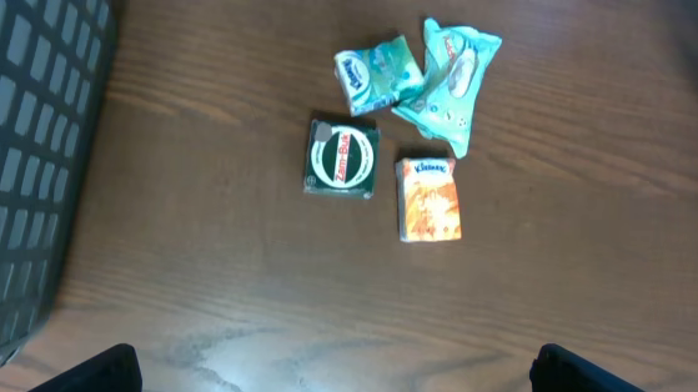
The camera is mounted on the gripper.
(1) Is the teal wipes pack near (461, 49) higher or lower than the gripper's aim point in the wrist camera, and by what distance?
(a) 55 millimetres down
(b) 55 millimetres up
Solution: b
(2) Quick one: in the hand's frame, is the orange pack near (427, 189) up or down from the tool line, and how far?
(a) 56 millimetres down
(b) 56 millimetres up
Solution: a
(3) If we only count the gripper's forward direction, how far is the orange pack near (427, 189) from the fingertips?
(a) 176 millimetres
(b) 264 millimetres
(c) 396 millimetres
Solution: b
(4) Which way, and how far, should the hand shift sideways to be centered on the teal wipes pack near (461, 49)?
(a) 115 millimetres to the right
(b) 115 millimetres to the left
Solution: a
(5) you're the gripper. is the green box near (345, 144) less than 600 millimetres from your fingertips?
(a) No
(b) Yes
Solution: b
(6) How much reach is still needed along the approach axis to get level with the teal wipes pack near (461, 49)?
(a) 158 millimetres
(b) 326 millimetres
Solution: b
